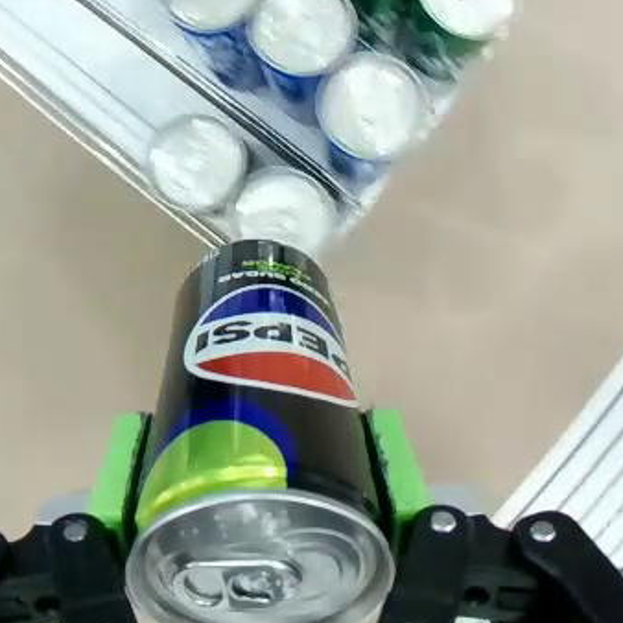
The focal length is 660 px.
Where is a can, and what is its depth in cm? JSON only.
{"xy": [260, 550], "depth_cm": 10.3}
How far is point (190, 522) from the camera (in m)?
0.100
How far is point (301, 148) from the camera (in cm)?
44.8
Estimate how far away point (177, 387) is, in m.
0.131
